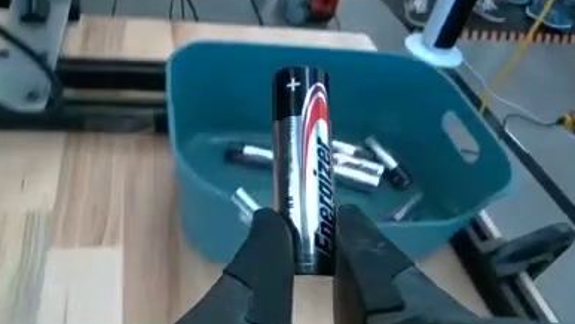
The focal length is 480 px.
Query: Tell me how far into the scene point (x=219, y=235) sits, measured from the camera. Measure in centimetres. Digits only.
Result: 26.7
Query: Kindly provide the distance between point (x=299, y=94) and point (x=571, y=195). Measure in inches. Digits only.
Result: 80.6
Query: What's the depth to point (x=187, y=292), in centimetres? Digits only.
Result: 27.5
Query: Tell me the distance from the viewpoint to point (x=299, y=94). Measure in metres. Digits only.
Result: 0.115
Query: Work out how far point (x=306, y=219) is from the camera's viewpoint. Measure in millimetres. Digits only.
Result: 106
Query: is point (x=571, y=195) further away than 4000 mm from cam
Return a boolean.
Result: False
